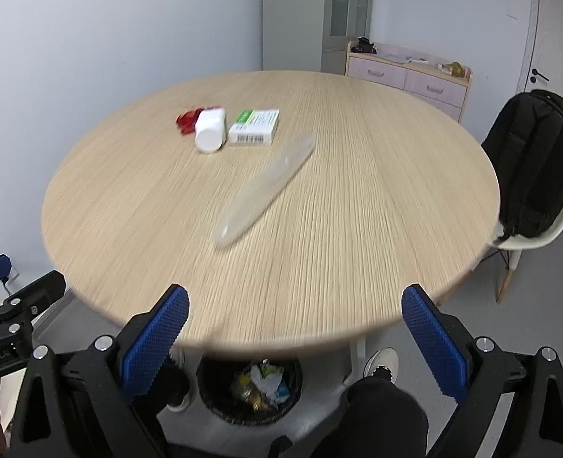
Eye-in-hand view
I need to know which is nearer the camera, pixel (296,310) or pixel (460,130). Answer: pixel (296,310)
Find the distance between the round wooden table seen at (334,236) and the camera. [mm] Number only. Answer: 229
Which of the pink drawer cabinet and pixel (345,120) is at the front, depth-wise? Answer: pixel (345,120)
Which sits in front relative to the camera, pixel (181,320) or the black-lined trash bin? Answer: pixel (181,320)
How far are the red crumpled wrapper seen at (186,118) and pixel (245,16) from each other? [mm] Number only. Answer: 1199
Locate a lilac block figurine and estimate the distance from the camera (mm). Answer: Not in the image.
